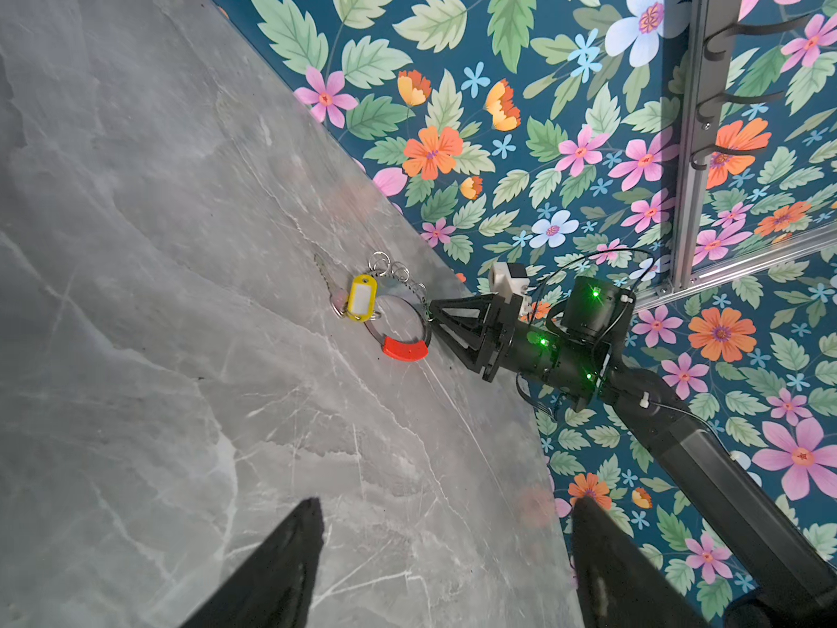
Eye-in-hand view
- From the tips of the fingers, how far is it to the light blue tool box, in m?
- No light blue tool box in view.
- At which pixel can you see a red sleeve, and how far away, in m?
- x=404, y=349, 0.366 m
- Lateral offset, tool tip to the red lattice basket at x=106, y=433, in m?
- Not found.
